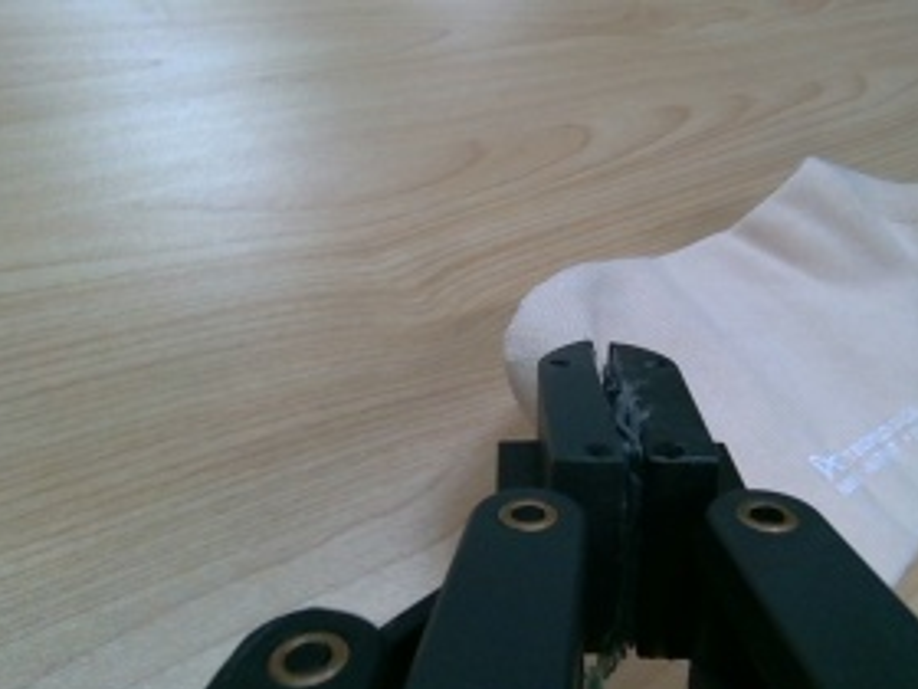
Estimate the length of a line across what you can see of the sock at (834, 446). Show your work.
Real size ~ 9.9 cm
Endpoints: (735, 223), (894, 580)
Apparent size = sqrt((894 - 735)**2 + (580 - 223)**2) = 391 px
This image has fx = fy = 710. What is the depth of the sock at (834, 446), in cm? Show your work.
Distance from the camera = focal length * real size / apparent size = 710 * 9.9 / 391 = 18.0 cm
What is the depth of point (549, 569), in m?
0.066
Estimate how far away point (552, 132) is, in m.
0.230
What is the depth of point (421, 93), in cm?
22.4
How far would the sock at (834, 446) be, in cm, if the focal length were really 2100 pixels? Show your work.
Distance from the camera = focal length * real size / apparent size = 2100 * 9.9 / 391 = 53.2 cm
